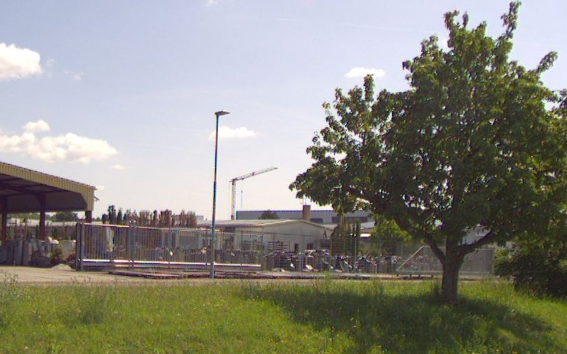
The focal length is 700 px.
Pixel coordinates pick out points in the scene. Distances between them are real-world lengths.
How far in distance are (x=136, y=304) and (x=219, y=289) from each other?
3065 millimetres

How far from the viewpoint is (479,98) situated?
14267 millimetres

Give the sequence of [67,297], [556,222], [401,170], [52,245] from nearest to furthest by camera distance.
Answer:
[67,297]
[556,222]
[401,170]
[52,245]

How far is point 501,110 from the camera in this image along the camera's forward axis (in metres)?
14.8

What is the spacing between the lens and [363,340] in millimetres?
11320

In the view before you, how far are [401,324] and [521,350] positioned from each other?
2.13 m

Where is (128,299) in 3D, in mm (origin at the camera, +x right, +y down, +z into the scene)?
(-2423, 1841, 10692)

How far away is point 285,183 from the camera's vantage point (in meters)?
14.6

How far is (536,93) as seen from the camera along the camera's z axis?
48.4 ft

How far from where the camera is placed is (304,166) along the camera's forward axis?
48.5 feet

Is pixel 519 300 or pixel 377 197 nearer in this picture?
pixel 377 197

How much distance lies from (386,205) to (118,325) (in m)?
6.46

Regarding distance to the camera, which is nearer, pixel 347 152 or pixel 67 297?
pixel 67 297

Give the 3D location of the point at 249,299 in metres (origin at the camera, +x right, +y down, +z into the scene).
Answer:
(-0.58, 2.04, 12.19)

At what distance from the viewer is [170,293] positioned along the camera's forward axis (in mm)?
11477

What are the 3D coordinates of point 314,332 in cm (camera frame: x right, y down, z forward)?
(47, 232, 1103)

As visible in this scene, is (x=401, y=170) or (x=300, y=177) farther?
(x=300, y=177)

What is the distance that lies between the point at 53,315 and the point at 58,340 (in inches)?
33.6

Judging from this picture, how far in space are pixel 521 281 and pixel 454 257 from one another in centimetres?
621

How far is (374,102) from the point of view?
15005mm

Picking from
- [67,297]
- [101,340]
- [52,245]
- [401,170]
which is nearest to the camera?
[101,340]

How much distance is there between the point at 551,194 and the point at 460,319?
2621mm

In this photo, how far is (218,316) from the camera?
33.5ft
